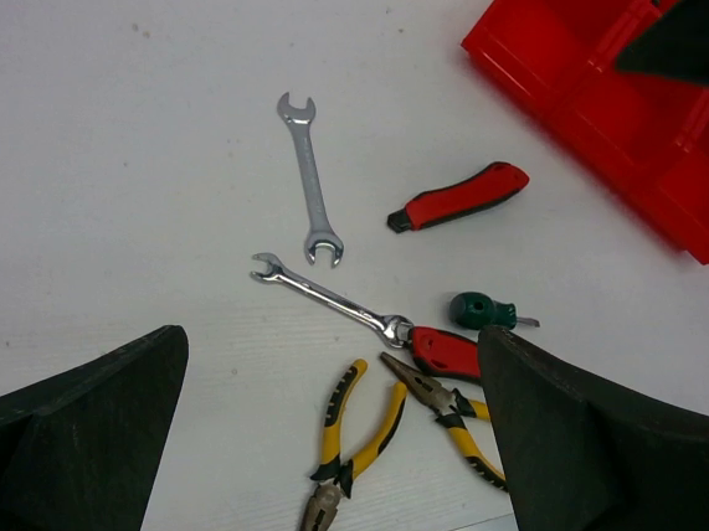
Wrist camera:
Tell me the distance from the camera to the point at <668, 396>. Give it in inches. Tell me briefly.
=> I'd estimate 18.8 inches.
Report the depth value at the point at <546, 240>. Give it in inches. Tell me briefly.
=> 19.4 inches.
which is deeper the point at <215, 262> or the point at <67, 398>
Tell me briefly.
=> The point at <215, 262> lies farther out.
How far from the point at <546, 240> is the point at <215, 262> (inches)? Tell me briefly.
=> I get 12.8 inches.
Compare the point at <247, 407> with the point at <568, 312>: which one is closer to the camera? Tell me briefly.
=> That would be the point at <247, 407>.
Find the real distance, not the image one, between the point at <67, 398> and the point at <668, 396>. Give it in inches. Tell me briefly.
=> It comes to 21.5 inches.
The point at <316, 349> — depth (inches)? Tell me briefly.
=> It's about 15.1 inches away.
Estimate the real-world distance between the point at <568, 312> and the point at <316, 349>. Give it in inches. Tell me briefly.
=> That's roughly 10.1 inches.
